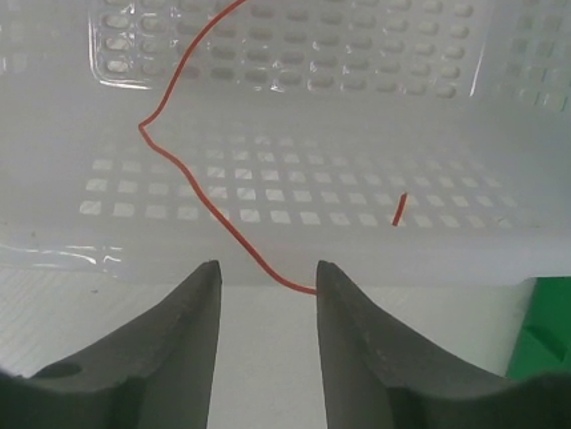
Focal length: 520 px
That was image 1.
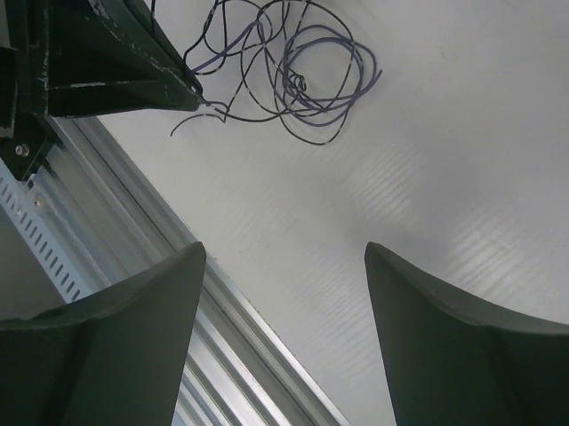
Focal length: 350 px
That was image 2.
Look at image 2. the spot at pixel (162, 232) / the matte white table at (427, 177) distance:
227 mm.
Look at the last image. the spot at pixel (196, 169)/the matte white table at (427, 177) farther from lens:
The spot at pixel (196, 169).
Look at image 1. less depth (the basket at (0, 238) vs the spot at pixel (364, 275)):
The basket at (0, 238).
